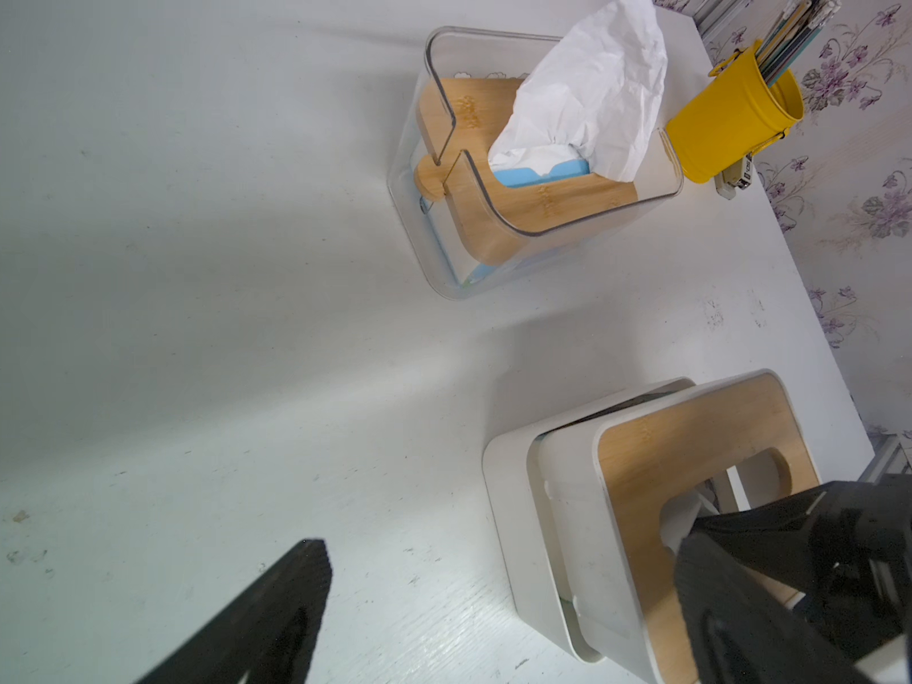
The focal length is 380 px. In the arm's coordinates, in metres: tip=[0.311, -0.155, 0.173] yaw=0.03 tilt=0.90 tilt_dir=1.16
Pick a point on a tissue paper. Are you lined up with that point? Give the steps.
Tissue paper: at (586, 105)
Spot straight below the gripper: (376, 506)
Error right in the picture ~ 0.097 m
Error up in the picture ~ 0.246 m
Picture right, in the arm's axes = (cos(yaw), sin(yaw)) = (cos(0.03), sin(0.03)) = (1.000, 0.030)
Picture up, in the arm's axes = (-sin(yaw), cos(yaw)) = (-0.030, 1.000)
Move = error right * picture right + error up * picture up = 0.097 * (1.000, 0.030) + 0.246 * (-0.030, 1.000) = (0.090, 0.249) m
Target = tip + move = (0.311, -0.155) + (0.090, 0.249) = (0.401, 0.094) m
Distance to move = sqrt(0.090**2 + 0.249**2) = 0.265 m
Lined up (within 0.02 m)? 0.265 >= 0.02, so no
